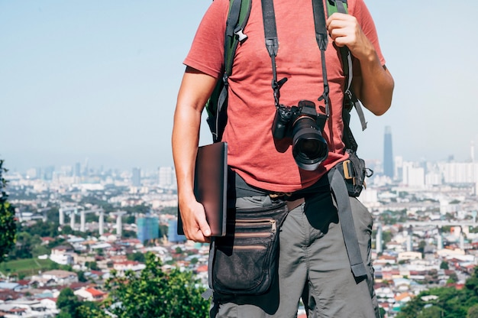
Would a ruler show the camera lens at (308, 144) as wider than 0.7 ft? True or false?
false

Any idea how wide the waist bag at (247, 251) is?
The waist bag at (247, 251) measures 0.6 ft across.

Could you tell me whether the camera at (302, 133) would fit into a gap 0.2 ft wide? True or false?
false

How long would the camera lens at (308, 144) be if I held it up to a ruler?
The longest visible dimension of the camera lens at (308, 144) is 0.4 ft.

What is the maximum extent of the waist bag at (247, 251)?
The length of the waist bag at (247, 251) is about 0.9 ft.

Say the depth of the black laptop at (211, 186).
Seen from the camera, the black laptop at (211, 186) lies at a depth of 8.8 ft.

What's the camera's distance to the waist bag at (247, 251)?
The camera is separated from the waist bag at (247, 251) by 8.8 ft.

